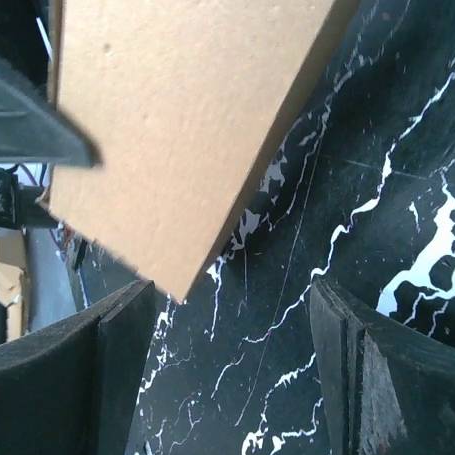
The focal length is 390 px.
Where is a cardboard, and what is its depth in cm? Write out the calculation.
Pixel: (187, 92)
Opposite edges: (55, 31), (274, 153)
Span in the image = √((274 − 55)² + (153 − 31)²) = 251 px
Real span ≈ 10.1 cm
Depth = focal length × real span ÷ span in the image = 390 × 10.1 ÷ 251 = 15.7 cm
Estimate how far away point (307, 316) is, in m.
0.19
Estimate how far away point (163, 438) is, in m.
0.33
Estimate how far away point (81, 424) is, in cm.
9.3
